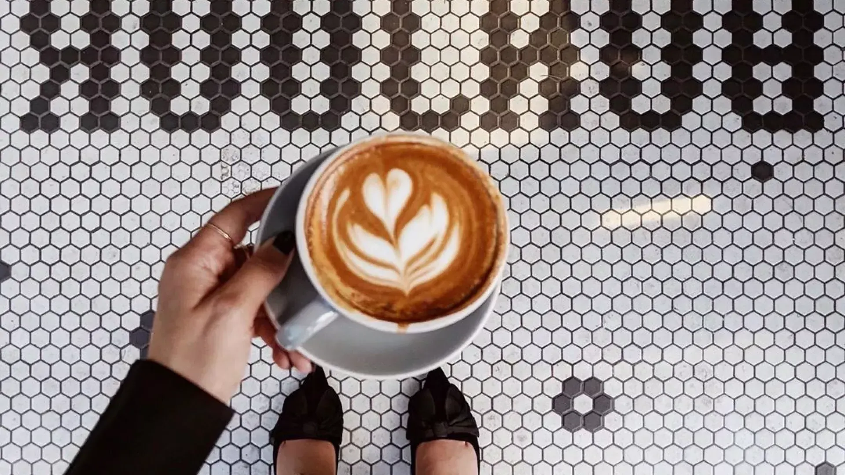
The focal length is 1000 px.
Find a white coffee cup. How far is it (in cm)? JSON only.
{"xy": [315, 301], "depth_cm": 57.6}
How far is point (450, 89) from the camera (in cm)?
90.3
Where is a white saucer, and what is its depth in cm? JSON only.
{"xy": [358, 336], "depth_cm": 61.9}
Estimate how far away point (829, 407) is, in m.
0.906
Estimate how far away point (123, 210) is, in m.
0.902
